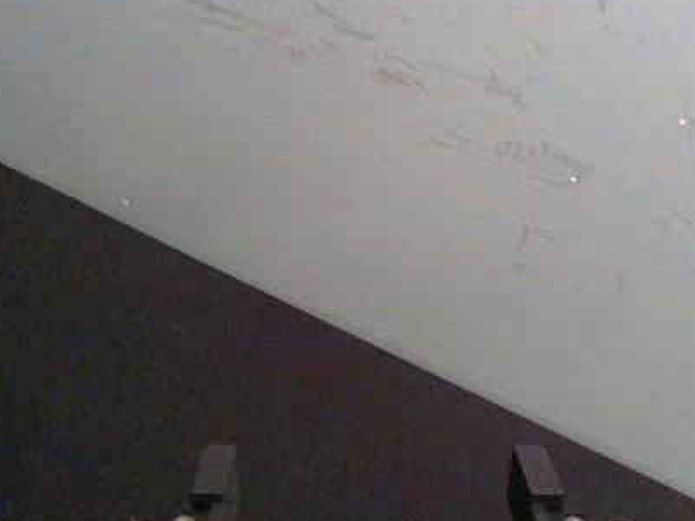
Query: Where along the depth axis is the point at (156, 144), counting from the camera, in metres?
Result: 0.451
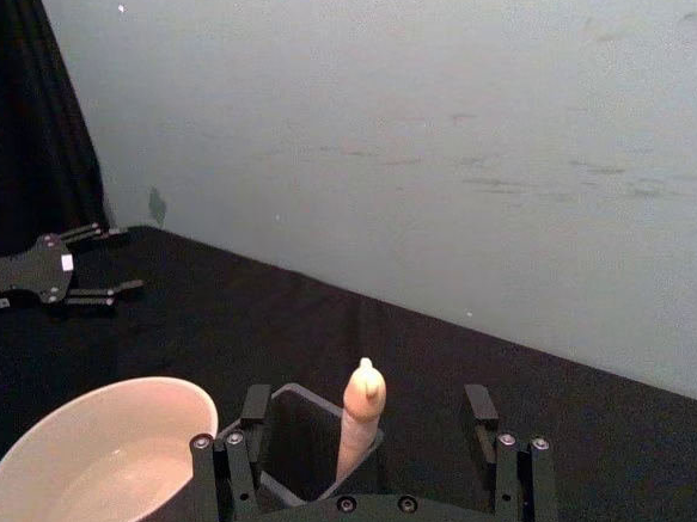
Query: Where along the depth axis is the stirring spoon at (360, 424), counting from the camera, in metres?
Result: 0.195
